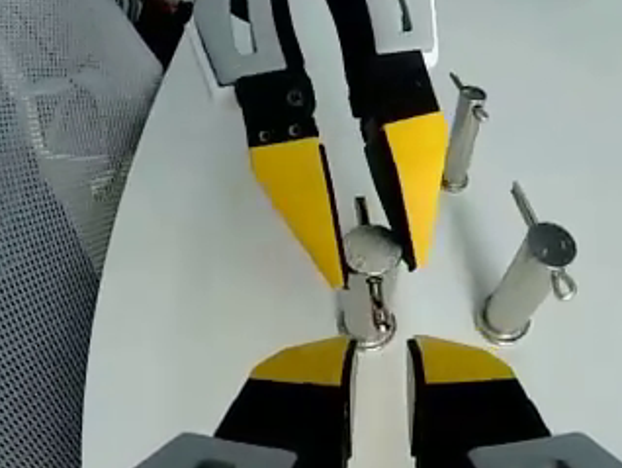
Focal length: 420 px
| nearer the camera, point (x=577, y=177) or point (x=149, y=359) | point (x=149, y=359) |
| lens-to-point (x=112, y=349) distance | 0.182 metres |
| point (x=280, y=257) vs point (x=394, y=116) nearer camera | point (x=394, y=116) |
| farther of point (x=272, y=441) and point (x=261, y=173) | point (x=261, y=173) |
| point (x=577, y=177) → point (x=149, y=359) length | 0.265 metres |
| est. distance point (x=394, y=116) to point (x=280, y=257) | 0.108 metres |
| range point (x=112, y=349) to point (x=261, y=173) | 0.130 metres |
